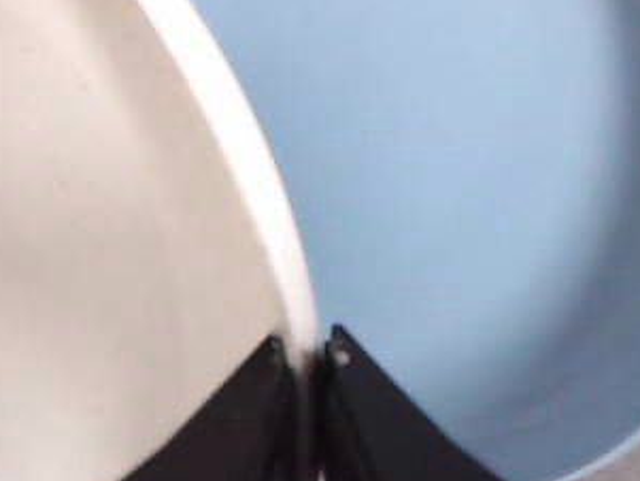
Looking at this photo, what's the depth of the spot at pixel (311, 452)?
Somewhere near 12.5 centimeters.
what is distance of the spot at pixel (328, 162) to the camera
27.0 centimeters, roughly.
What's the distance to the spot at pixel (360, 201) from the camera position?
Its depth is about 26.9 centimeters.
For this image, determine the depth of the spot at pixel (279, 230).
Around 12.2 centimeters.
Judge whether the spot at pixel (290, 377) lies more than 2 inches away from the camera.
yes
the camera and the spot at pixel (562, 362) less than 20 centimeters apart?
no
